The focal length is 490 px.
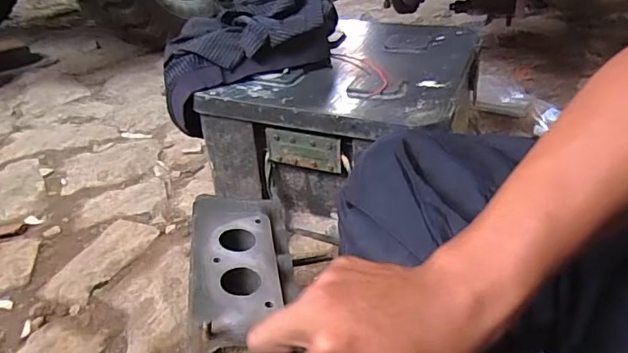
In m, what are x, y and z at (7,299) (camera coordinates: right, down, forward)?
(-0.434, 0.175, 0.693)

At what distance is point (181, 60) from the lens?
2.317ft

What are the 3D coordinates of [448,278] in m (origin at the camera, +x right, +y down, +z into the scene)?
(0.081, 0.061, 0.296)

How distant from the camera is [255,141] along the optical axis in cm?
69.8

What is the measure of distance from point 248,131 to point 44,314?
0.368m

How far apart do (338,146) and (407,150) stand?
0.605ft

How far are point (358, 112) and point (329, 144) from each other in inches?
2.54

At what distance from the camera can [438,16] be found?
6.364ft

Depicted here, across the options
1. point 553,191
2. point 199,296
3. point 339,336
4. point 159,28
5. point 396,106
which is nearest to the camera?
point 339,336

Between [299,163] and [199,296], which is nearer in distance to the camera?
[199,296]

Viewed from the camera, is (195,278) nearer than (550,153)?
No

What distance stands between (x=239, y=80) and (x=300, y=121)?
0.135 metres

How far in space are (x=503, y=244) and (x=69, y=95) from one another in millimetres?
1321

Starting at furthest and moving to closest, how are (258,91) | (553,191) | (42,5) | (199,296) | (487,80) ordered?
(42,5) > (487,80) > (258,91) > (199,296) > (553,191)

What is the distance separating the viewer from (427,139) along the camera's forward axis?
488 millimetres

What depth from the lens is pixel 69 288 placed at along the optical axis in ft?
2.234

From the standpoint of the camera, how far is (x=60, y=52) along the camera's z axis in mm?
1757

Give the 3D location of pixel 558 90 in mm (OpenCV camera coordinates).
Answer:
(600, -210, 1194)

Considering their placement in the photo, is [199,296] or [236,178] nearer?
[199,296]

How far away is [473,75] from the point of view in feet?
2.710

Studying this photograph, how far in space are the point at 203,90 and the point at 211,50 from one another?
0.221 ft

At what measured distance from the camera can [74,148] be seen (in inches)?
42.48

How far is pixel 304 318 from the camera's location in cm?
28.3
